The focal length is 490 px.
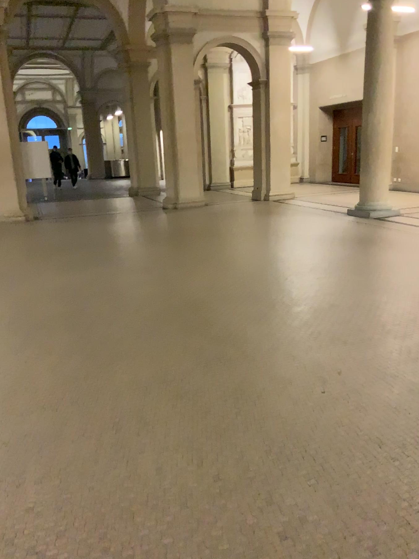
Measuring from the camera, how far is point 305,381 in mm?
3182

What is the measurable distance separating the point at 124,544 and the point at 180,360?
1707 millimetres

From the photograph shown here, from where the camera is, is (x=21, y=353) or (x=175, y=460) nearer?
(x=175, y=460)

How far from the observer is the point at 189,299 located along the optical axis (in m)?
4.92

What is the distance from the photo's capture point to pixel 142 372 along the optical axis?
3.43 meters

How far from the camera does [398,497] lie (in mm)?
2141

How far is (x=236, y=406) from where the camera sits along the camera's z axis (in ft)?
9.60

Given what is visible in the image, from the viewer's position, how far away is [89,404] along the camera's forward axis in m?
3.02

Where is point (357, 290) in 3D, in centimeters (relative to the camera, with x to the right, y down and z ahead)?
(146, 11, 491)

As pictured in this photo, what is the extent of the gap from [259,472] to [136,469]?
23.3 inches

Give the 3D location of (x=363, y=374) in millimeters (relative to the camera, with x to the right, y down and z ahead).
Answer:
(1008, 619, 3240)

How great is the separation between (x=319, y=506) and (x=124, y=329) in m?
2.48

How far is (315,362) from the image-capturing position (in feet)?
11.3

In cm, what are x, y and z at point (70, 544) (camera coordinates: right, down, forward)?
(-55, 104, 196)

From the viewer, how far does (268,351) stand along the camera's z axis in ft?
12.0

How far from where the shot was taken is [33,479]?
235cm

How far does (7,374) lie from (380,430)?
2481mm

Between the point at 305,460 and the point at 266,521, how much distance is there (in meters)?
0.46

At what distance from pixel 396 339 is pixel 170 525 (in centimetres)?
241
